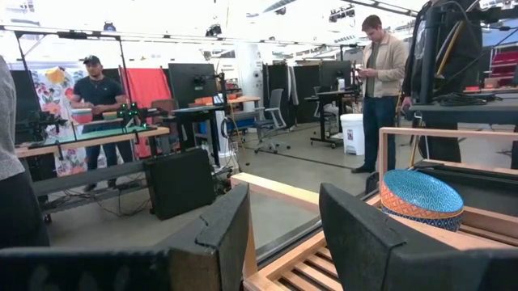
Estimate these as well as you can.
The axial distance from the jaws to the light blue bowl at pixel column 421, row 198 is 0.258 m.
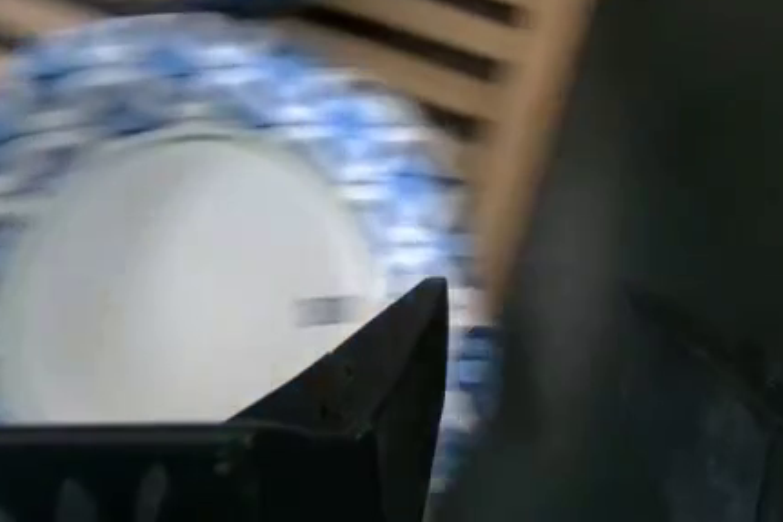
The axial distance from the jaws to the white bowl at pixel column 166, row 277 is 0.101 m.
